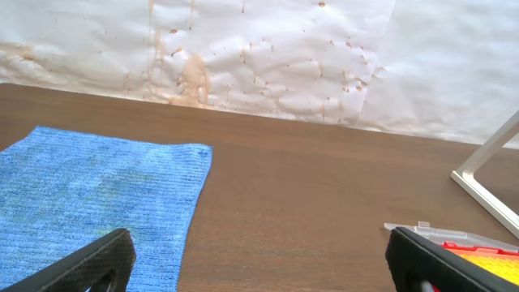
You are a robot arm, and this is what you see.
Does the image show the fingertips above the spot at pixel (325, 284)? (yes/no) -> Yes.
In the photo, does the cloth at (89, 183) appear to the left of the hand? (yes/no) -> yes
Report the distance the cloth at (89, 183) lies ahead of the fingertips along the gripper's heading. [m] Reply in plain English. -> Along where the gripper points, the separation between its tips and the cloth at (89, 183) is 0.20m.
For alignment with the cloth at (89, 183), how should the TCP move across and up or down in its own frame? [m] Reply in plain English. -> Aligning the claw with the cloth at (89, 183) in gripper coordinates takes 0.23m left and 0.12m down.
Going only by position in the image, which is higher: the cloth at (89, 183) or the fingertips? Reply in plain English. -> The cloth at (89, 183) is higher in the image.
